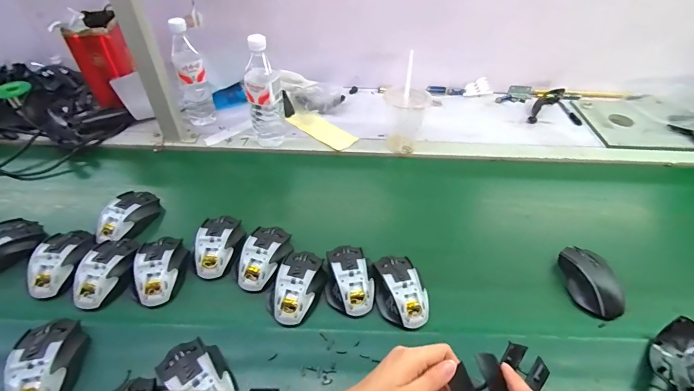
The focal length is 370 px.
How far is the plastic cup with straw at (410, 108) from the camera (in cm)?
77.4
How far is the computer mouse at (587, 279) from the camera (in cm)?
57.0
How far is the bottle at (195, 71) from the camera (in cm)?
80.8
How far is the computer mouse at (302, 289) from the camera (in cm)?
54.7
